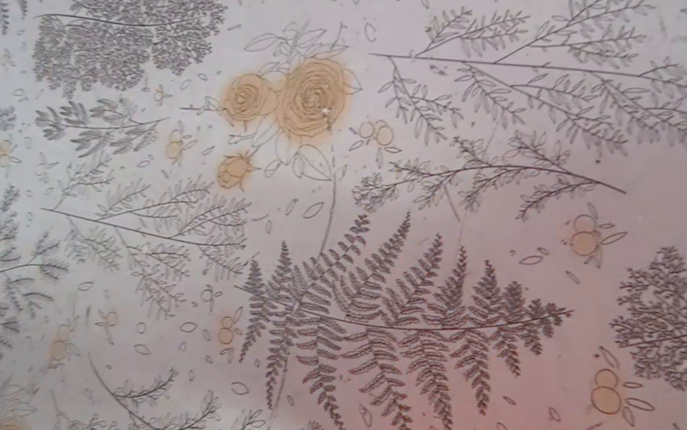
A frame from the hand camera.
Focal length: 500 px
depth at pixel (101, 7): 0.36 metres
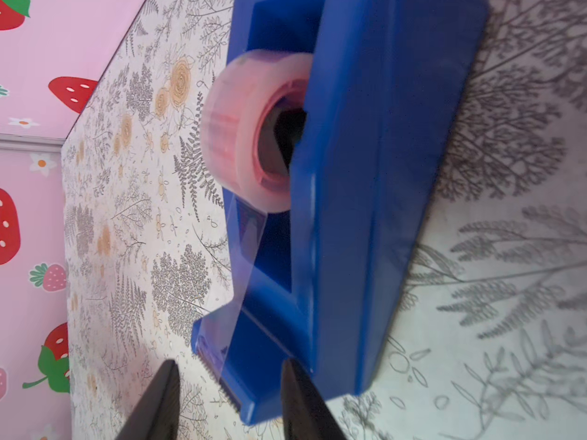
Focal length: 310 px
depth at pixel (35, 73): 0.45 metres
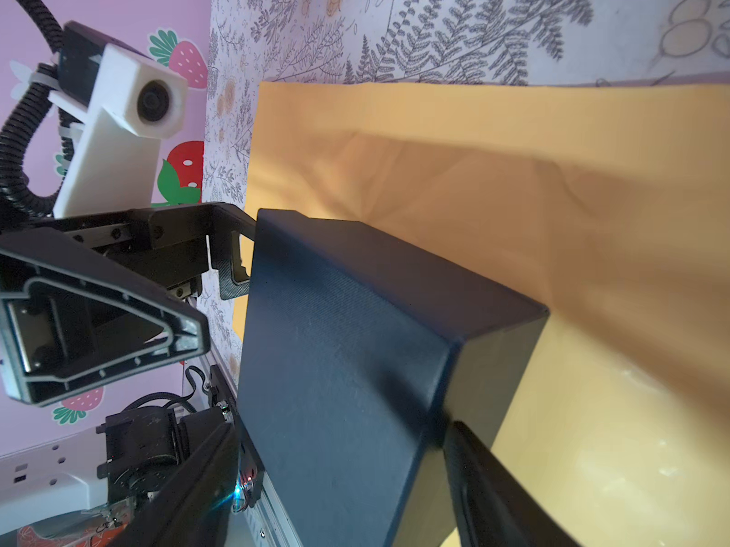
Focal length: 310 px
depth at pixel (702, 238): 0.10 metres
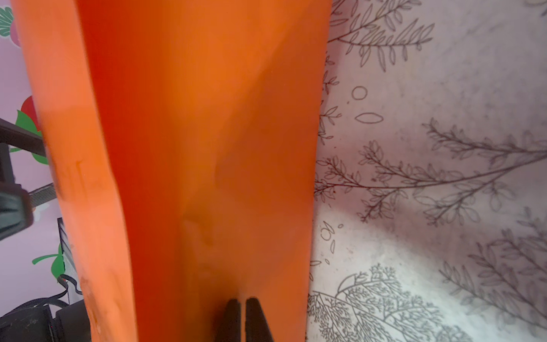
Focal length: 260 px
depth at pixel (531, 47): 0.09 metres
